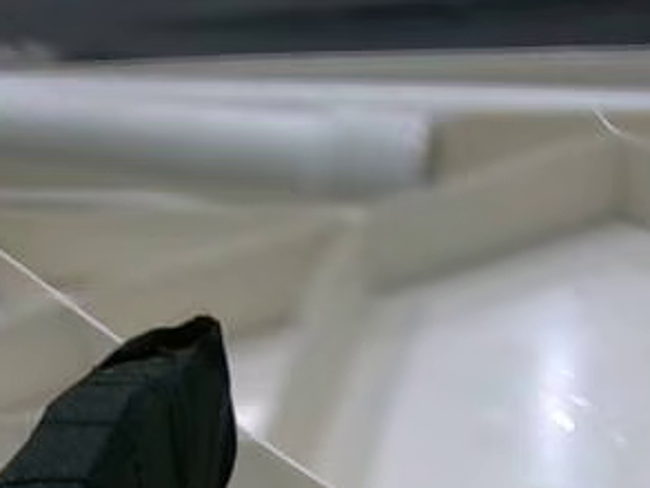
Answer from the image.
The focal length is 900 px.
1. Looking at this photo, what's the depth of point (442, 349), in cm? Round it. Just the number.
23
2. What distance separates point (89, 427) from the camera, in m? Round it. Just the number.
0.08
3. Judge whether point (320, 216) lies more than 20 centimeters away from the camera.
yes
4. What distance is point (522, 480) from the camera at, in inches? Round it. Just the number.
7
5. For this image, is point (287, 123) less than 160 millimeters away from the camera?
no
